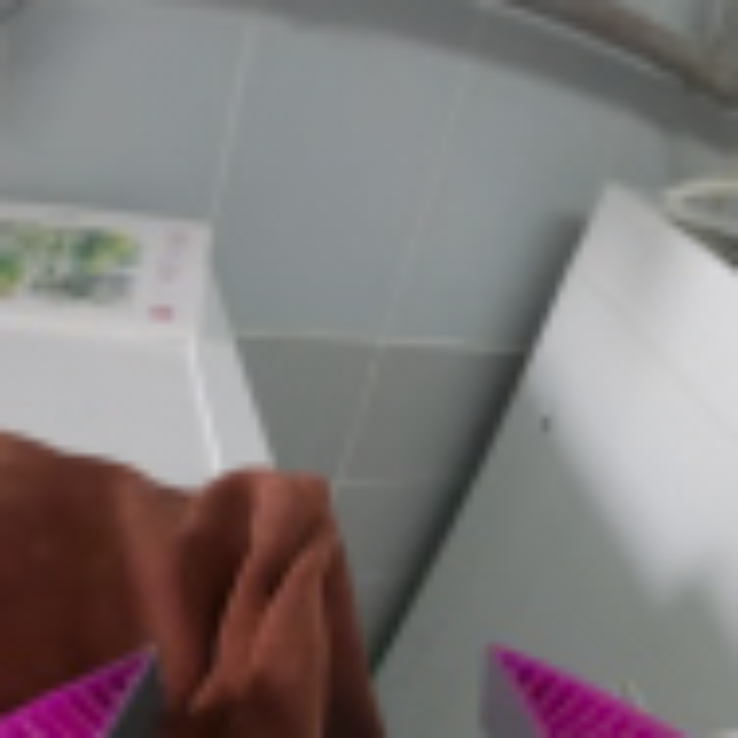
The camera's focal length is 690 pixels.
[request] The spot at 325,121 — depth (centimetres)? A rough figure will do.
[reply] 57
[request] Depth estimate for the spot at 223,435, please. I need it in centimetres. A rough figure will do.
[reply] 35
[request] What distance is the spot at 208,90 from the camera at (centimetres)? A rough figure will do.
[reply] 53
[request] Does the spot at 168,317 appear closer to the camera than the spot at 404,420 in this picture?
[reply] yes
